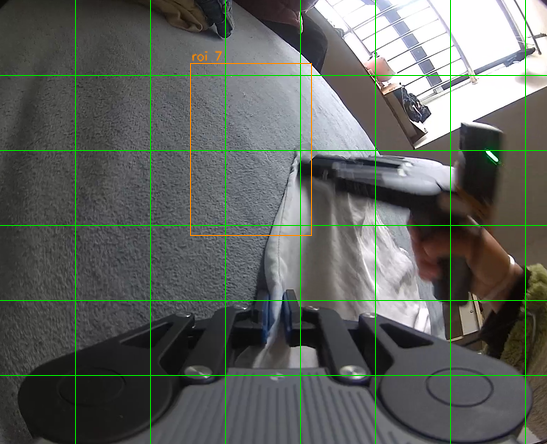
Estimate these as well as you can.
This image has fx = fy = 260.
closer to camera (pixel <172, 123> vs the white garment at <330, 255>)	pixel <172, 123>
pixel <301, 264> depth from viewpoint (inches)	7.3
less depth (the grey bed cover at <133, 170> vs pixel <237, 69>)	grey bed cover at <133, 170>
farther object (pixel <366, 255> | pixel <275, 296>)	pixel <366, 255>
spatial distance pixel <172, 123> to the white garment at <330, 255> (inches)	6.3
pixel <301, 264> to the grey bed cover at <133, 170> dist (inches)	5.0
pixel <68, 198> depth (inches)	3.6
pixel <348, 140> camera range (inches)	21.6
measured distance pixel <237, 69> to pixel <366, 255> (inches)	10.6
